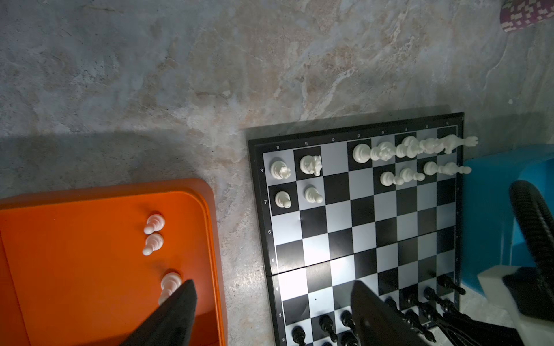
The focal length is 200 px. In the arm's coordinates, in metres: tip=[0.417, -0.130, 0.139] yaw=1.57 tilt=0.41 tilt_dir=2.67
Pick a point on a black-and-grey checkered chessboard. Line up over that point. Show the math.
Black-and-grey checkered chessboard: pixel (379, 236)
Spot straight below the gripper: (248, 213)
Error right in the image: about 0.161 m
Error up in the image: about -0.033 m
Image right, in the arm's axes = (cos(yaw), sin(yaw)) = (cos(1.57), sin(1.57)) = (0.001, 1.000)
Image up, in the arm's axes = (-sin(yaw), cos(yaw)) = (-1.000, 0.001)
Move = error right * image right + error up * image up = 0.161 * (0.001, 1.000) + (-0.033) * (-1.000, 0.001) = (0.033, 0.161) m
New position = tip + move = (0.417, -0.130) + (0.033, 0.161) = (0.450, 0.031) m
Distance to move = sqrt(0.033^2 + 0.161^2) = 0.164 m
Lined up before moving (within 0.02 m)? 0.164 >= 0.02, so no
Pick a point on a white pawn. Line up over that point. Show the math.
White pawn: pixel (154, 240)
Spot straight below the gripper: (248, 213)
Error right in the image: about -0.094 m
Error up in the image: about -0.017 m
Image right, in the arm's axes = (cos(yaw), sin(yaw)) = (cos(1.57), sin(1.57)) = (0.001, 1.000)
Image up, in the arm's axes = (-sin(yaw), cos(yaw)) = (-1.000, 0.001)
Move = error right * image right + error up * image up = -0.094 * (0.001, 1.000) + (-0.017) * (-1.000, 0.001) = (0.017, -0.094) m
New position = tip + move = (0.417, -0.130) + (0.017, -0.094) = (0.434, -0.224) m
Distance to move = sqrt(0.017^2 + (-0.094)^2) = 0.096 m
Lined up before moving (within 0.02 m)? 0.096 >= 0.02, so no
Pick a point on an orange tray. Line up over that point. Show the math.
Orange tray: pixel (79, 279)
Spot straight below the gripper: (248, 213)
Error right in the image: about -0.167 m
Error up in the image: about -0.052 m
Image right, in the arm's axes = (cos(yaw), sin(yaw)) = (cos(1.57), sin(1.57)) = (0.001, 1.000)
Image up, in the arm's axes = (-sin(yaw), cos(yaw)) = (-1.000, 0.001)
Move = error right * image right + error up * image up = -0.167 * (0.001, 1.000) + (-0.052) * (-1.000, 0.001) = (0.052, -0.167) m
New position = tip + move = (0.417, -0.130) + (0.052, -0.167) = (0.469, -0.297) m
Distance to move = sqrt(0.052^2 + (-0.167)^2) = 0.175 m
Lined up before moving (within 0.02 m)? 0.175 >= 0.02, so no
